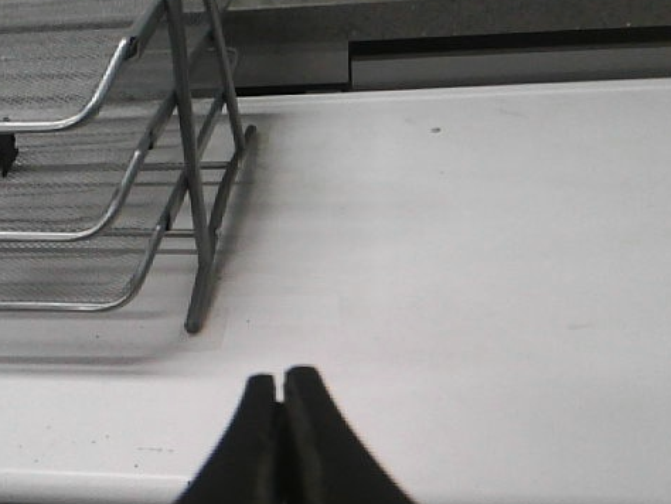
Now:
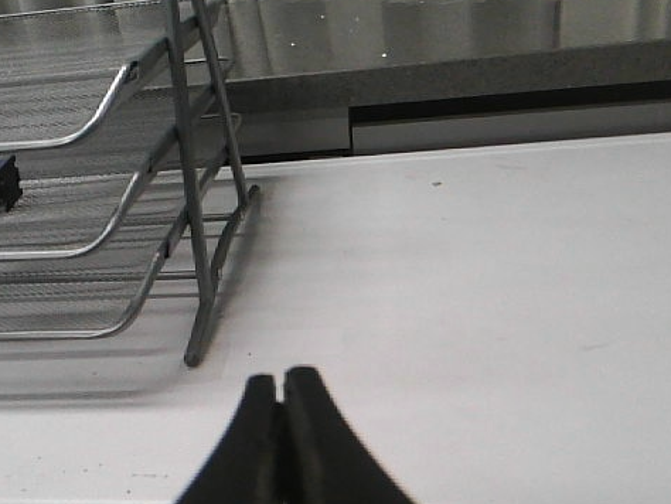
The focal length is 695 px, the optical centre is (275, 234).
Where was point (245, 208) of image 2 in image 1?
[242, 155]
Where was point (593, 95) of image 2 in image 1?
[601, 36]
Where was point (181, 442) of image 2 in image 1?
[185, 415]
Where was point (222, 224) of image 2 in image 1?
[221, 172]
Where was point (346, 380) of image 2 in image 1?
[342, 353]
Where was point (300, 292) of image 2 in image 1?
[298, 252]
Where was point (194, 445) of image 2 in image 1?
[197, 418]
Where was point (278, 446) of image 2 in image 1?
on the gripper
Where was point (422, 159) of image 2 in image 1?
[422, 99]
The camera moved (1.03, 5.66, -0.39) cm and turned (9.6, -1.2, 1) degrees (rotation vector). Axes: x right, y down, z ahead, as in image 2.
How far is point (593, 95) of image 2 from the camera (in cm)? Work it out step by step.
In image 1: (601, 36)
Lens distortion: small
Without the rotation = (601, 36) rotated by (-9.6, 1.2, -1) degrees = (605, 150)
Disparity in y = 150 - 95 = 55 px
Pixels from centre = 150 - 234 = -84 px
Depth = (focal length × move down - pixels from centre × move ahead) / disparity = (695 × 5.66 - (-84) × (-0.39)) / 55 = (3933.7 - 32.76) / 55 = 3900.94 / 55 = 70.9 cm
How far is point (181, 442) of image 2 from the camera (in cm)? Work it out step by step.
In image 1: (185, 415)
Lens distortion: small
Without the rotation = (185, 415) rotated by (-9.6, 1.2, -1) degrees = (199, 547)
Disparity in y = 547 - 442 = 105 px
Pixels from centre = 547 - 234 = 313 px
Depth = (focal length × move down - pixels from centre × move ahead) / disparity = (695 × 5.66 - 313 × (-0.39)) / 105 = (3933.7 - (-122.07)) / 105 = 4055.77 / 105 = 38.6 cm
